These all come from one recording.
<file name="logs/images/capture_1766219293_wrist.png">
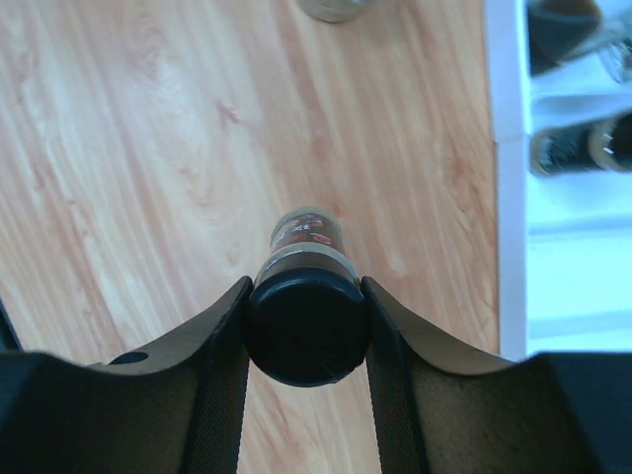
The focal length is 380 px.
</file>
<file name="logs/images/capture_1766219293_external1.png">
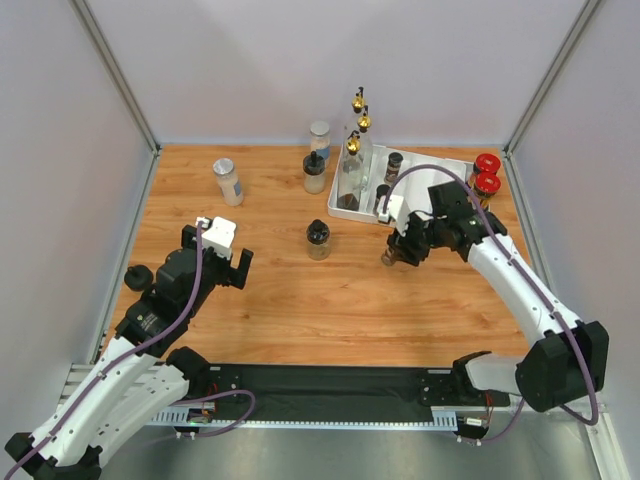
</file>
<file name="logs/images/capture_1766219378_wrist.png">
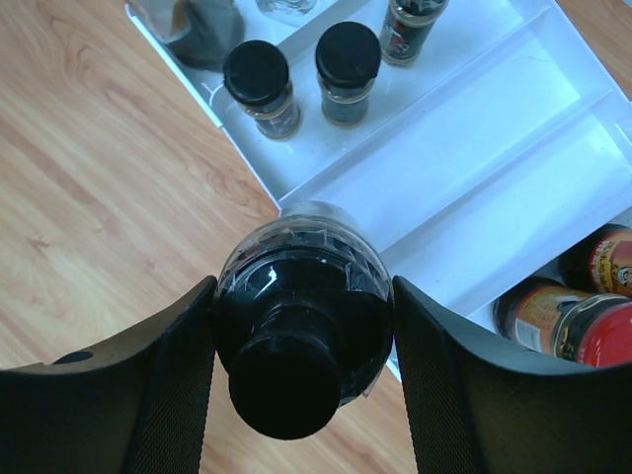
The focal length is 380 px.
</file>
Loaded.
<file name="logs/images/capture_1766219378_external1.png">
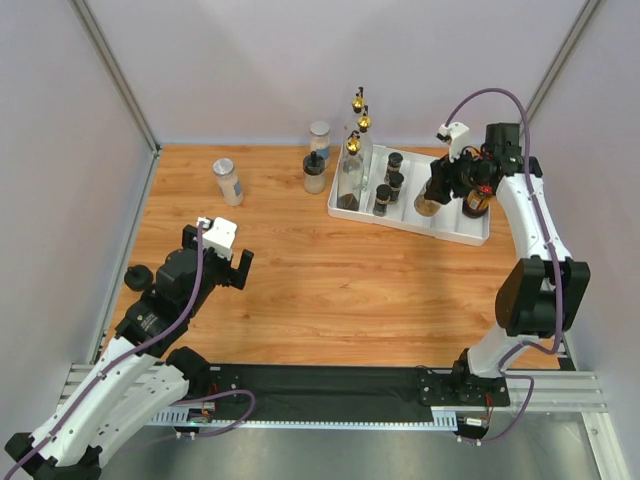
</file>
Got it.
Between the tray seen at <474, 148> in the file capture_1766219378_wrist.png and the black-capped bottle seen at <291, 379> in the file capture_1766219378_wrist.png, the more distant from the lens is the tray.
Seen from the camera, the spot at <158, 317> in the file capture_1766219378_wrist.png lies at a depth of 10.1 centimetres.
